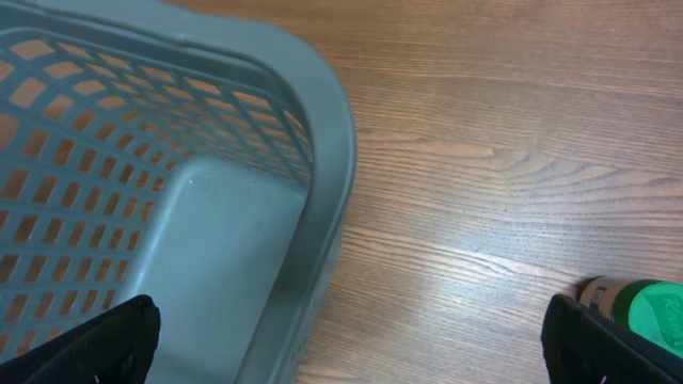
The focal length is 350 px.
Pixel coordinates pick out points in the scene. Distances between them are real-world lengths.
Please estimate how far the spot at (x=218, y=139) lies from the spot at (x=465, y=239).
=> Straight-line distance, the spot at (x=218, y=139) to the spot at (x=465, y=239): 28.7 cm.
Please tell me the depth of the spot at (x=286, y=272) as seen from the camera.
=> The range from the camera to the spot at (x=286, y=272) is 13.6 cm.
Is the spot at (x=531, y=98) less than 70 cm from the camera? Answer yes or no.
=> yes
